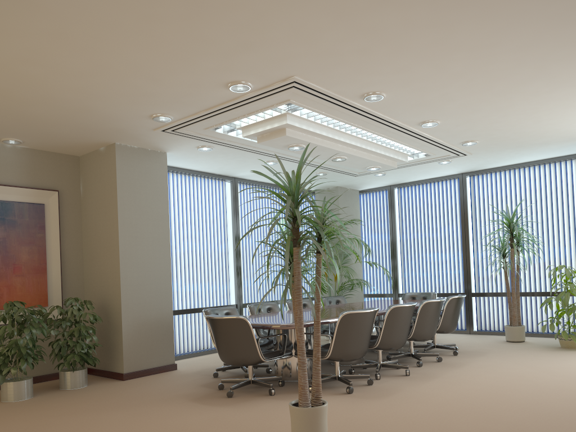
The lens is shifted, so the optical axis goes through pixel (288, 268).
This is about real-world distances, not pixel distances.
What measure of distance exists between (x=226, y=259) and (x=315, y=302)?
18.5ft

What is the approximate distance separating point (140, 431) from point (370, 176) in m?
6.64

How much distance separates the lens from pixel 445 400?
4667 millimetres

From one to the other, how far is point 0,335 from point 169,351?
6.88 ft

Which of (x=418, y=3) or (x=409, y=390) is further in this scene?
(x=409, y=390)

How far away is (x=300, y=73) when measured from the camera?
445 cm

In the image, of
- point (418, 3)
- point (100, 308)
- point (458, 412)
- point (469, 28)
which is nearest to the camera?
point (418, 3)

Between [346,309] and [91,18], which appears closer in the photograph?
[91,18]

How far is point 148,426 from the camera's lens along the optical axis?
167 inches

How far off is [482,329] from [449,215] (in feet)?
7.47

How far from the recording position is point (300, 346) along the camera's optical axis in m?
3.12

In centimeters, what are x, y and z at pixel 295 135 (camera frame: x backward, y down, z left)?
(-584, -157, -9)

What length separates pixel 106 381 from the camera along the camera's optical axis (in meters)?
6.29

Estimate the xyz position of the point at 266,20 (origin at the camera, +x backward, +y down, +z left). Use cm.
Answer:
(-350, -175, 15)

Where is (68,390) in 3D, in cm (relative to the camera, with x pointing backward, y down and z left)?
(-584, 143, 258)

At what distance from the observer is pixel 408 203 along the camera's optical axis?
1026cm

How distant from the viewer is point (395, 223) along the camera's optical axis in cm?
1030

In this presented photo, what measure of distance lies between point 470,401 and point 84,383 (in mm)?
4390

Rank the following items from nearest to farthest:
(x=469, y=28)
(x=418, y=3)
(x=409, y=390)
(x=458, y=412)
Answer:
(x=418, y=3)
(x=469, y=28)
(x=458, y=412)
(x=409, y=390)

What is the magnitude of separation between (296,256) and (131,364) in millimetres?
4096

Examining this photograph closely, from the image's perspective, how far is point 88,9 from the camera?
327cm

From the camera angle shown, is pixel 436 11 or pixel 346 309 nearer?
pixel 436 11

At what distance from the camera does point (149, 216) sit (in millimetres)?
6695
